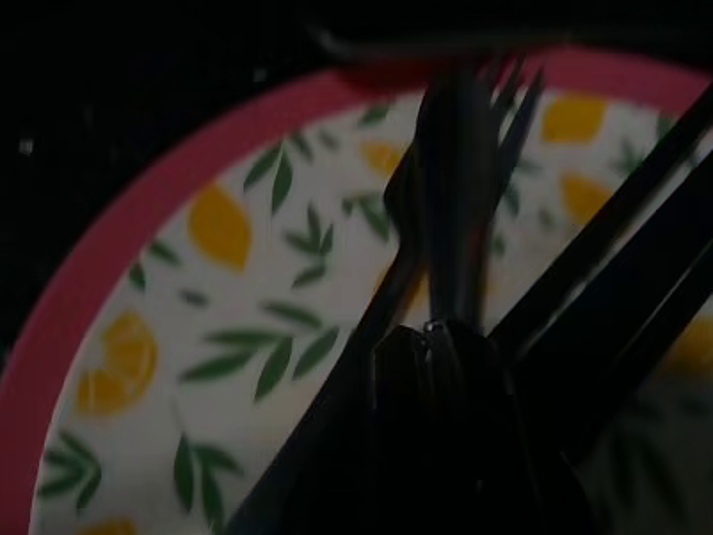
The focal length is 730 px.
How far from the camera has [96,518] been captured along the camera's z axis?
0.383 feet

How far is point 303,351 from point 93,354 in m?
0.04

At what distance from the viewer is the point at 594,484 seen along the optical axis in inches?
4.98

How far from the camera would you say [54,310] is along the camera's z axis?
0.436ft

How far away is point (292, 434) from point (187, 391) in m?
0.02

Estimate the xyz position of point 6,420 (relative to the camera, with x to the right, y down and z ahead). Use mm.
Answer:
(-59, 26, 121)

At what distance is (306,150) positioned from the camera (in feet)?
0.54

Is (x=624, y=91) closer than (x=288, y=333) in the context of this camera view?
No

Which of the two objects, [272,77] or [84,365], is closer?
[84,365]

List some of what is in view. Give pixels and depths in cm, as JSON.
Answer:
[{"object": "dark fork", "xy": [473, 135], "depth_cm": 16.2}]

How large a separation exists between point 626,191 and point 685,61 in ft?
0.17

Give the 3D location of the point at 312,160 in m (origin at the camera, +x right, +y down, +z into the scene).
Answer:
(-0.010, -0.024, 0.162)

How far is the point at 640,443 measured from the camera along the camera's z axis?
0.13 meters

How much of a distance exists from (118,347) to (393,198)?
0.07 metres

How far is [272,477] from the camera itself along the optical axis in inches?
4.38

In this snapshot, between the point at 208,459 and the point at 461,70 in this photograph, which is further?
the point at 461,70

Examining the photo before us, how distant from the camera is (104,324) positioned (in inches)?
5.27

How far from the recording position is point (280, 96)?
0.556ft
